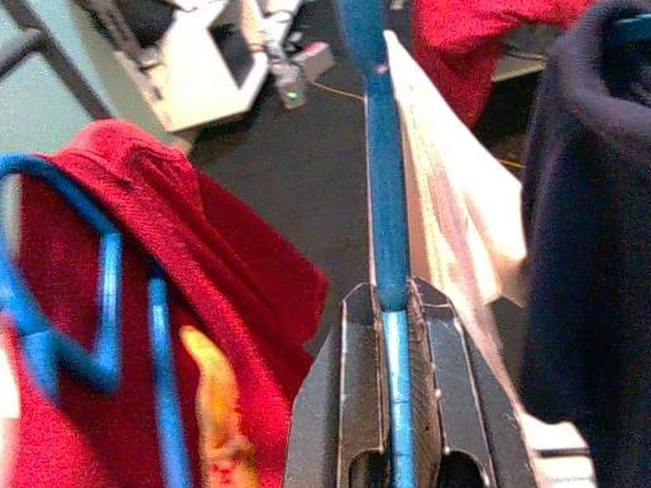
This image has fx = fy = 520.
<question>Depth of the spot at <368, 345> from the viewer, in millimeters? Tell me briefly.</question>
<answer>85 mm from the camera.</answer>
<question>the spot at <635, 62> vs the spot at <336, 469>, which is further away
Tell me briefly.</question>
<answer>The spot at <635, 62>.</answer>
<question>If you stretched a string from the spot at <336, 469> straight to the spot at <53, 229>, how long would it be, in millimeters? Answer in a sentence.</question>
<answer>I get 171 mm.</answer>
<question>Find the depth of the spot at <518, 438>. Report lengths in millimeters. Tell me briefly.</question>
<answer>Maybe 71 mm.</answer>
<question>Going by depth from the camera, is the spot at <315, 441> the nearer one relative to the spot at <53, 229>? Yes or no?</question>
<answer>Yes</answer>
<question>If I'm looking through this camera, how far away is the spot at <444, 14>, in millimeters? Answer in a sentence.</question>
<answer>The spot at <444, 14> sits about 1069 mm away.</answer>
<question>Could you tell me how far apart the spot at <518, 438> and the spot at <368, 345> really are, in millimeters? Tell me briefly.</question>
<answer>approx 26 mm</answer>
